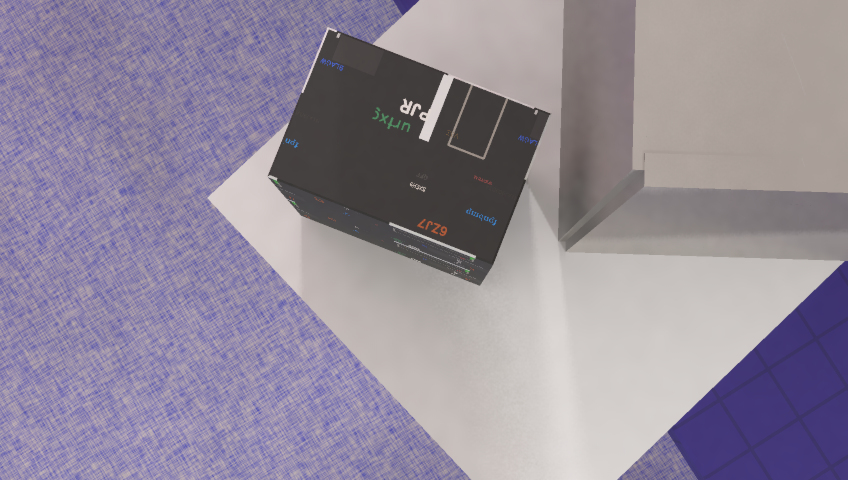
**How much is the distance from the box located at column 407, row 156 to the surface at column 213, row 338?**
Approx. 36.1 inches.

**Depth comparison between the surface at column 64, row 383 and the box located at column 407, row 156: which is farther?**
The surface at column 64, row 383.

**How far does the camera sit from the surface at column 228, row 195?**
Approx. 28.5 inches.

